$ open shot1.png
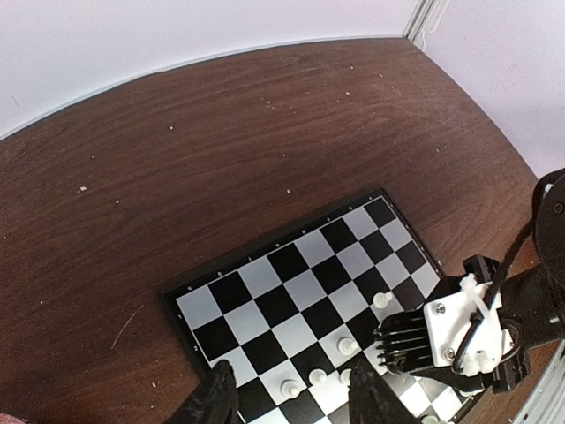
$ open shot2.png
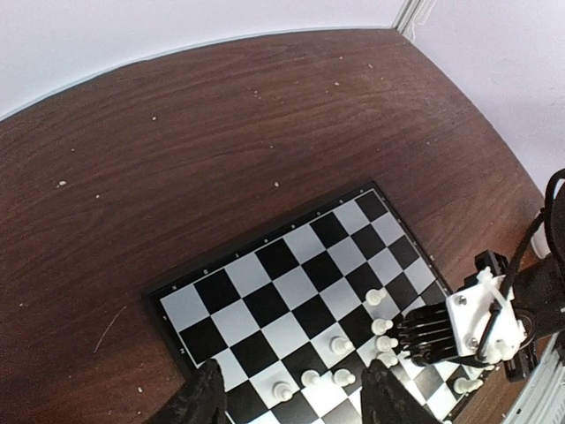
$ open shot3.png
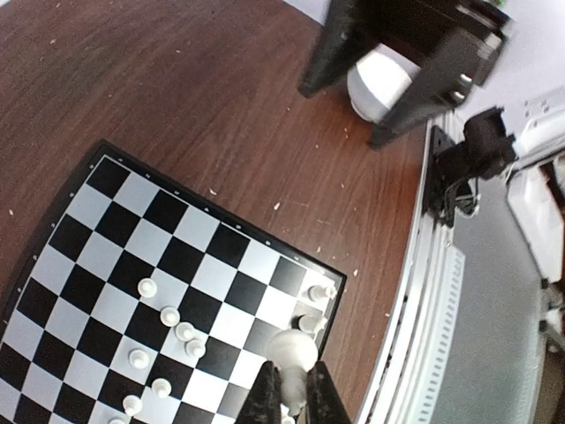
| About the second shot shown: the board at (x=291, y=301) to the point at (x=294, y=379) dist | 70 millimetres |
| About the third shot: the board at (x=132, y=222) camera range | 230 millimetres |
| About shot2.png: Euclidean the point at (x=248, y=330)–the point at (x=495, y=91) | 671 millimetres |
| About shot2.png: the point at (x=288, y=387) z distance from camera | 223 millimetres |
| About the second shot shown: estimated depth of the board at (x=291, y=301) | 260 millimetres |
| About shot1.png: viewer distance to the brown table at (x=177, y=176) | 327 millimetres |
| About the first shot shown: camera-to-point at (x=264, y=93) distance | 415 millimetres |
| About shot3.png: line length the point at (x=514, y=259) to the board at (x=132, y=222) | 692 millimetres |
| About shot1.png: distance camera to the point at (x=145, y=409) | 214 millimetres |
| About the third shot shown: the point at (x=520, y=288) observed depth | 506 millimetres |
